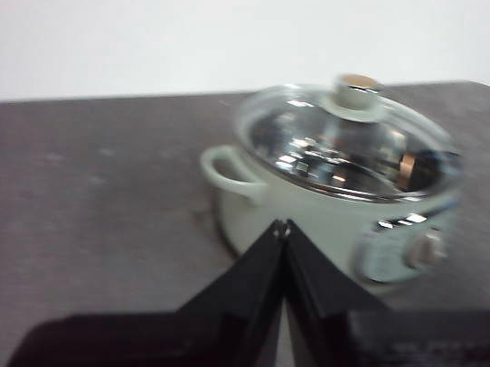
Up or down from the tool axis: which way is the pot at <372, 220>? Down
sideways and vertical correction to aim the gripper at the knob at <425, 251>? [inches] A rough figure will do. Right by 5 inches, down by 5 inches
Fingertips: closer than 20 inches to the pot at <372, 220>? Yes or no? Yes
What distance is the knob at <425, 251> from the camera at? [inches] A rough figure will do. 14 inches
